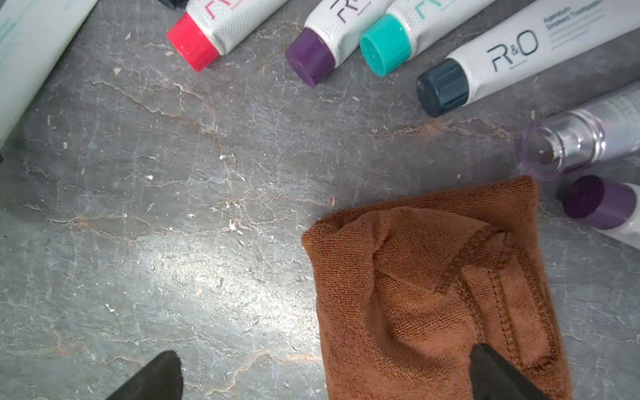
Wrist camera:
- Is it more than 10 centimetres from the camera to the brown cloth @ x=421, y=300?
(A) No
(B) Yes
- B
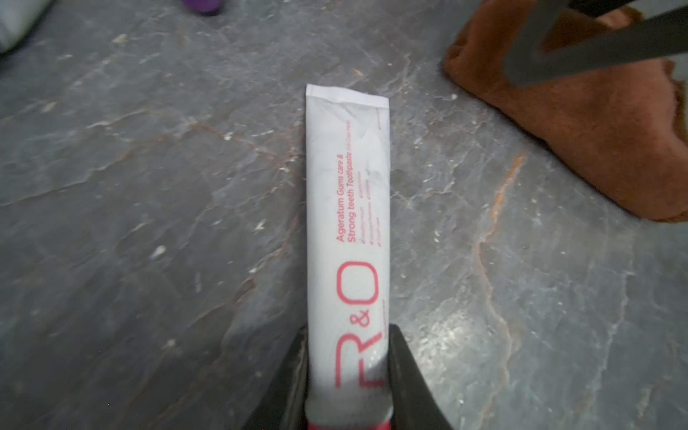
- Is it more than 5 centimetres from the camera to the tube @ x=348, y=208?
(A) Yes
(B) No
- A
